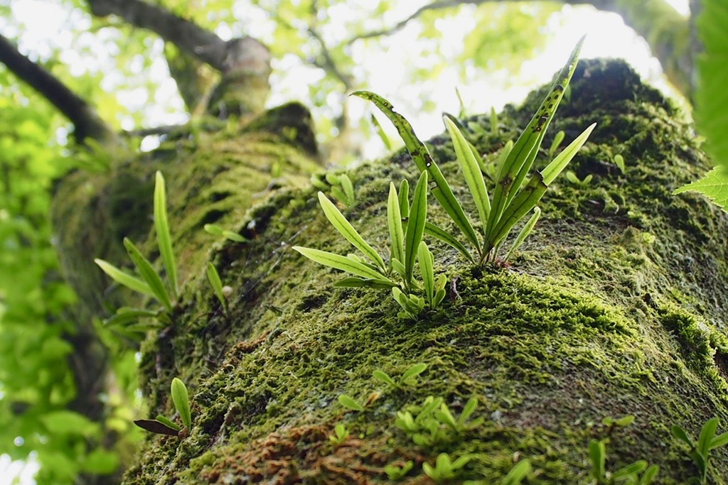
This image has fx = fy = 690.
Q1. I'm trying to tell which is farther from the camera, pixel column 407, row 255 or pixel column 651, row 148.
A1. pixel column 651, row 148

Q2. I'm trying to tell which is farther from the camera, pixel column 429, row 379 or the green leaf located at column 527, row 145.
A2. green leaf located at column 527, row 145

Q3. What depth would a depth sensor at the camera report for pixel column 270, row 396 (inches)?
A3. 13

